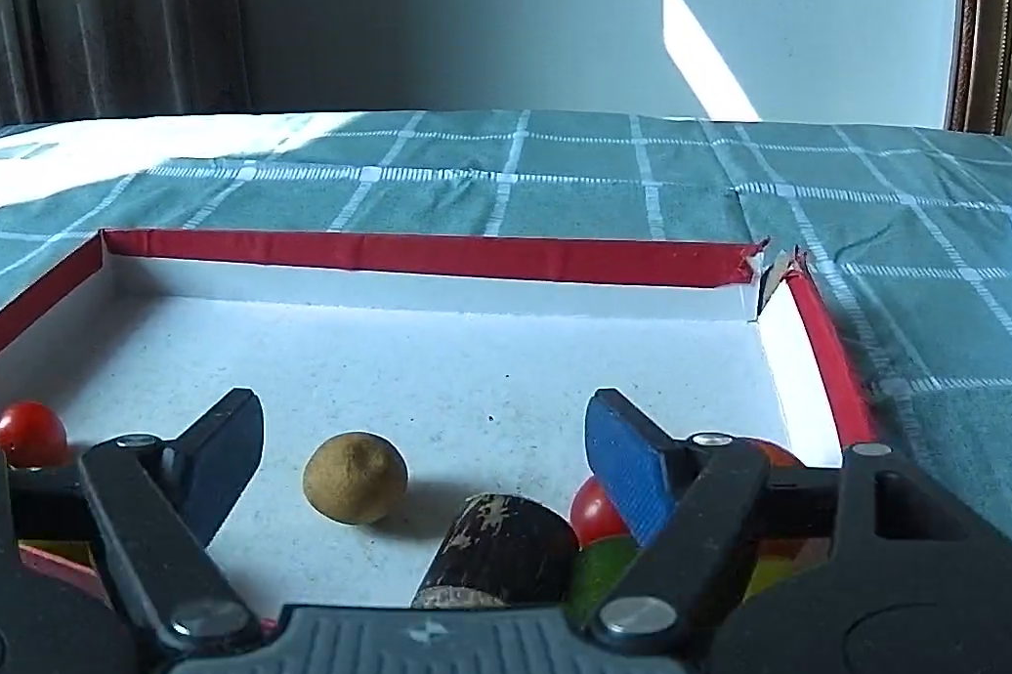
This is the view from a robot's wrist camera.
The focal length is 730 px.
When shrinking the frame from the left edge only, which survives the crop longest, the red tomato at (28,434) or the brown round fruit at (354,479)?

the brown round fruit

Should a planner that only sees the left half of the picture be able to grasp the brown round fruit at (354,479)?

yes

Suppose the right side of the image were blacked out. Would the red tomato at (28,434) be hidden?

no

